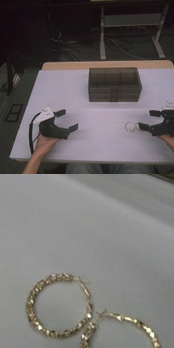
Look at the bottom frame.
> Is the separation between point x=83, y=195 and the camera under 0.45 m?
yes
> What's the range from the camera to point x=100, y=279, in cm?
20.0 cm
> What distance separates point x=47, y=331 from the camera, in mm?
183 mm
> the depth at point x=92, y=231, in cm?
22.3 cm
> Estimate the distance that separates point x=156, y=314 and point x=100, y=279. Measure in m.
0.040 m
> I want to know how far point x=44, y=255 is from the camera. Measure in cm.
21.8 cm
